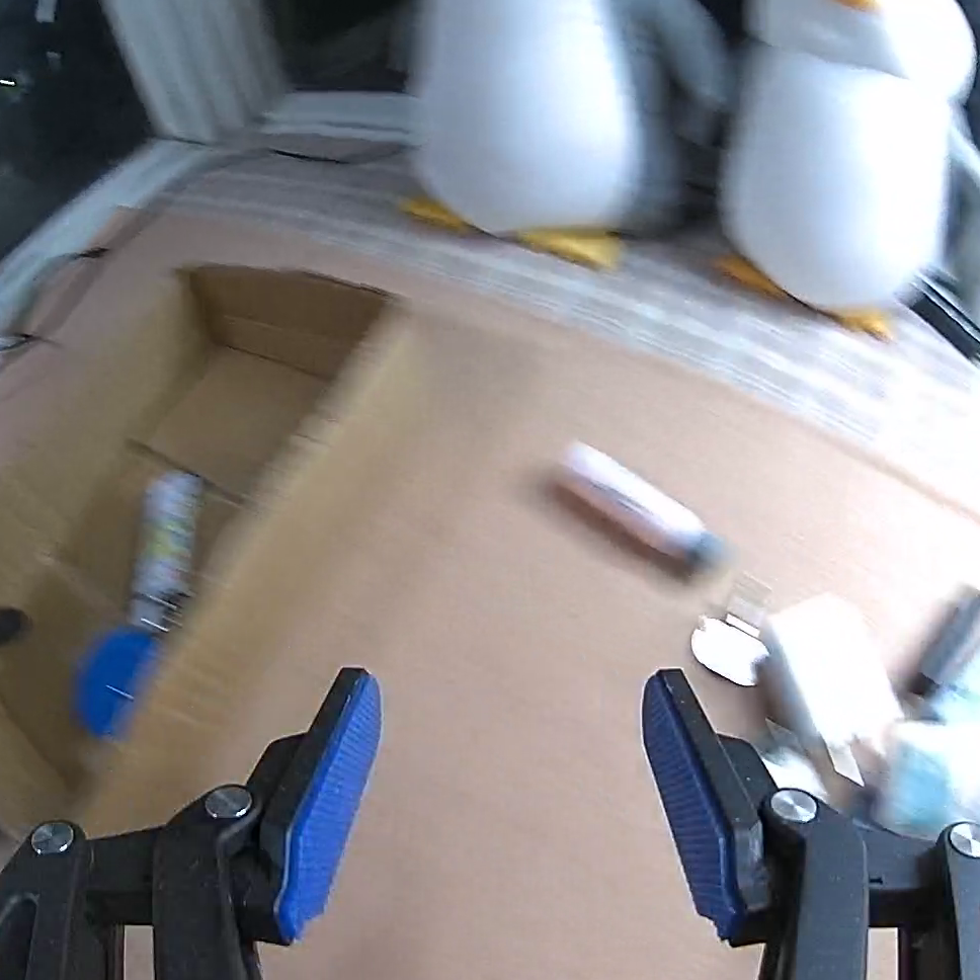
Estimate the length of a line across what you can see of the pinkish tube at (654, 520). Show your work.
True size ≈ 7.7 cm
Edges: (562, 458), (718, 564)
Apparent size = √((718 - 562)² + (564 - 458)²) = 189 px
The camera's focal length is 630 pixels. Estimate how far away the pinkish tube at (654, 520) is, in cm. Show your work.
Distance from the camera = focal length × true size / apparent size = 630 × 7.7 / 189 = 25.7 cm
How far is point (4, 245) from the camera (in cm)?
43.2
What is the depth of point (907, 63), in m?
0.177
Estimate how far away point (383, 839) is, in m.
0.205
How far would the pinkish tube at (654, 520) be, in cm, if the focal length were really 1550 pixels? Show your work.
Distance from the camera = focal length × true size / apparent size = 1550 × 7.7 / 189 = 63.1 cm
